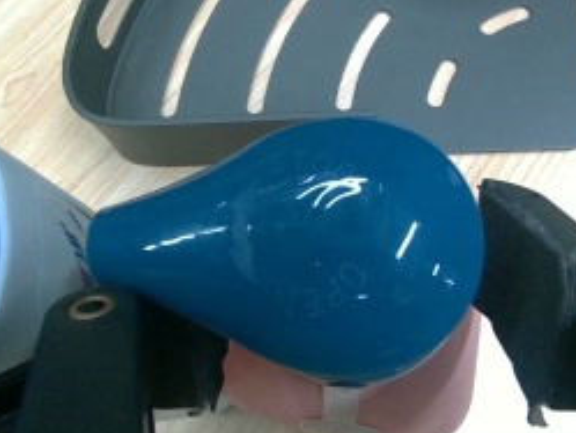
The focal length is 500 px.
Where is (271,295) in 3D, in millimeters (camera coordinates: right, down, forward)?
(-2, 10, 67)

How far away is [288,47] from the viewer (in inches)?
9.34

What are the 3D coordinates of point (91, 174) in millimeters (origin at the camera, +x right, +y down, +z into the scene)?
(-89, -19, 233)

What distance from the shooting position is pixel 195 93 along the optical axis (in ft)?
0.774

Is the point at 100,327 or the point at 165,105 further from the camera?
the point at 165,105

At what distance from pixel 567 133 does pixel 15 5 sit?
0.280 metres

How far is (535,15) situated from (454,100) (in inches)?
2.35

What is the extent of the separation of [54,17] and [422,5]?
187 mm

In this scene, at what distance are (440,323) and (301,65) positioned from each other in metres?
0.190

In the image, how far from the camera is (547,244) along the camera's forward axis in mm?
77

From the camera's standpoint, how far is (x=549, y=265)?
76 millimetres

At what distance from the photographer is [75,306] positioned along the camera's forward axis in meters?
0.072

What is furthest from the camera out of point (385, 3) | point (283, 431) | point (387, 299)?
point (385, 3)

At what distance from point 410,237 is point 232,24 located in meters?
0.210

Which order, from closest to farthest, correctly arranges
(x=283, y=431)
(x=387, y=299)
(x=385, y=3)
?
(x=387, y=299), (x=283, y=431), (x=385, y=3)

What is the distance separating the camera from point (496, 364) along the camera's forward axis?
0.189 m

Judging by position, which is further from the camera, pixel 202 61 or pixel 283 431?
pixel 202 61

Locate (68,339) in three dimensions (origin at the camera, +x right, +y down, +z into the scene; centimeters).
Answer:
(-2.8, 1.5, 6.5)

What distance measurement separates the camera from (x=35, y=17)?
262 millimetres

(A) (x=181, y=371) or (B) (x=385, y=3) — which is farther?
(B) (x=385, y=3)

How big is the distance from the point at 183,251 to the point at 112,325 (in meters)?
0.013

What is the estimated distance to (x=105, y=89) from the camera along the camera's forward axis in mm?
233

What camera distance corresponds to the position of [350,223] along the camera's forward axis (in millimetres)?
62
